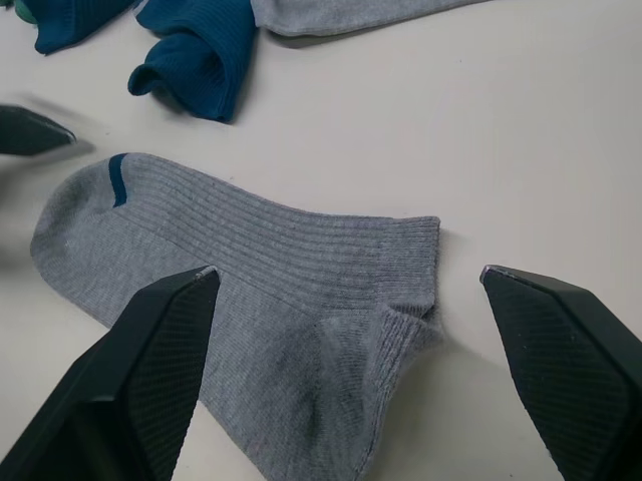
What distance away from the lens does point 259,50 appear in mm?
219

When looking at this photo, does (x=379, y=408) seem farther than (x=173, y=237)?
No

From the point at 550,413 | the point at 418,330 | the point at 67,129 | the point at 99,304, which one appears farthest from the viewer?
the point at 67,129

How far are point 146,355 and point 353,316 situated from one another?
72mm

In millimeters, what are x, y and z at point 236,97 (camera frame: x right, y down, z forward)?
(-44, -73, 203)

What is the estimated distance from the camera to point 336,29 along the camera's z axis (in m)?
0.202

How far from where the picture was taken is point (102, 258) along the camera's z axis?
0.570ft

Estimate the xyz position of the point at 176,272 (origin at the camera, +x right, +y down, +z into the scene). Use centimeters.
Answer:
(-5.8, 1.4, 15.8)

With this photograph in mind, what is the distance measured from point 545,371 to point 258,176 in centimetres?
13.5

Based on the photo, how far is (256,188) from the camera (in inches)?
6.84

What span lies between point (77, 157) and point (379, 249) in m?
0.196

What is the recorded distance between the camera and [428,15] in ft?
0.634

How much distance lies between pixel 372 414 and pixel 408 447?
0.018 meters

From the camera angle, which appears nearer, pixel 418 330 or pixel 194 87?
pixel 418 330

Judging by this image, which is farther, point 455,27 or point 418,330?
point 455,27

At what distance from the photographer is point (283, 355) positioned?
12.4cm

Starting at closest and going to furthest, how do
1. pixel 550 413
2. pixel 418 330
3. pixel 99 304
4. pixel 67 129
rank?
pixel 550 413
pixel 418 330
pixel 99 304
pixel 67 129

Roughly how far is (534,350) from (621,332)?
0.059 feet

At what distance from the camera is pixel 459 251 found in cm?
12.9

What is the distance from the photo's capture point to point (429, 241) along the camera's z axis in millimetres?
132

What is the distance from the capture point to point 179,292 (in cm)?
7.7

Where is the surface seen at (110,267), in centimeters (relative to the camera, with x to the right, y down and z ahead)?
(-9.2, 1.3, 17.0)
